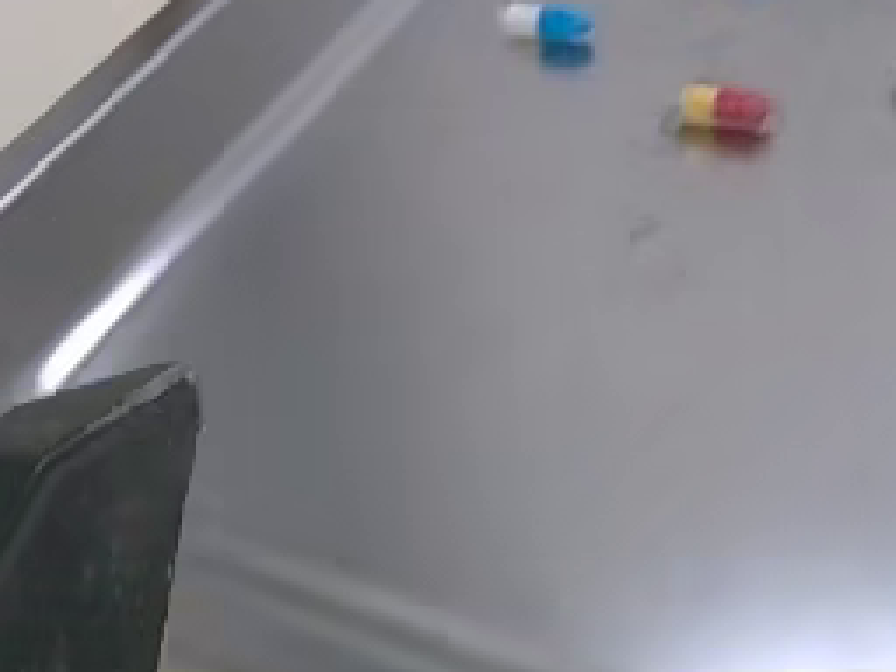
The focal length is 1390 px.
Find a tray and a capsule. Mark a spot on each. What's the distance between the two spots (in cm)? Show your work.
Tray: pixel (712, 495), depth ≈ 21.0 cm
Capsule: pixel (719, 110), depth ≈ 27.2 cm
Difference in the image plane ≈ 6.6 cm
Depth difference = 27.2 - 21.0 = 6.2 cm
Total distance = sqrt(difference in the image plane^2 + depth difference^2) = sqrt(6.6^2 + 6.2^2) = 9.1 cm
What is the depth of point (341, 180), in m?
0.270
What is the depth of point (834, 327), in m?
0.233
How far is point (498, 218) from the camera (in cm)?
26.0
